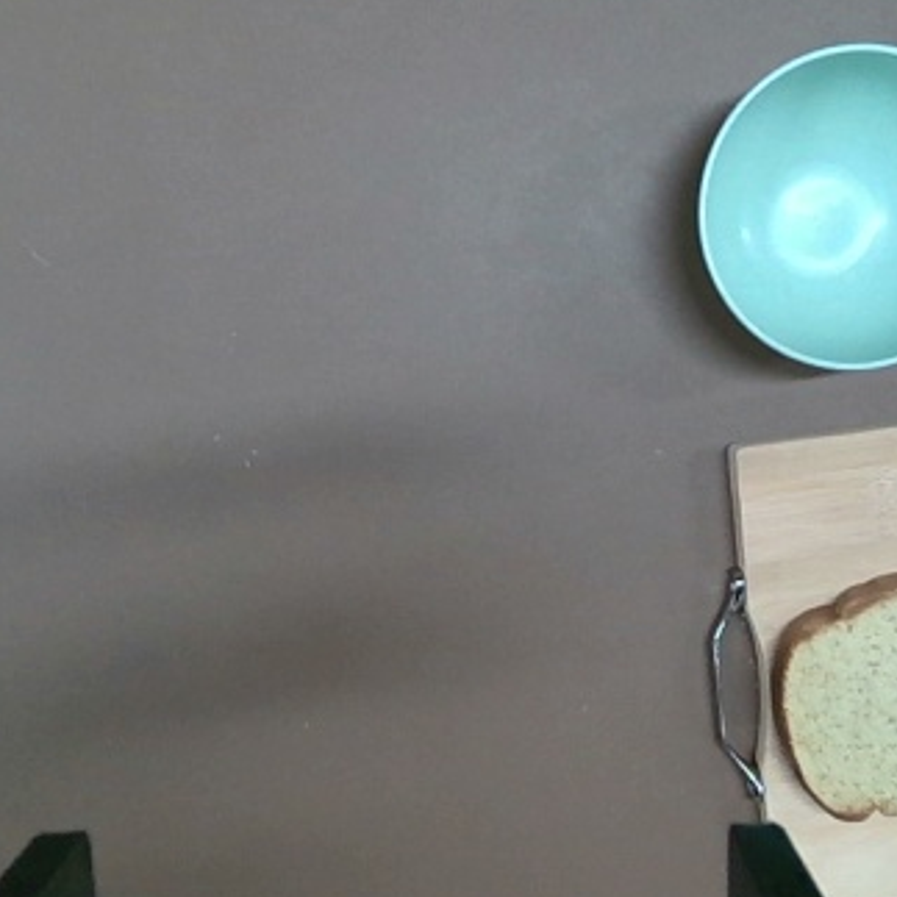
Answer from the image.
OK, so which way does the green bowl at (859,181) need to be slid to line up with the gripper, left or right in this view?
left
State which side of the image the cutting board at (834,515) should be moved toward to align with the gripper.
left
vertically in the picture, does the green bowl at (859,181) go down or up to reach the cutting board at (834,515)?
down
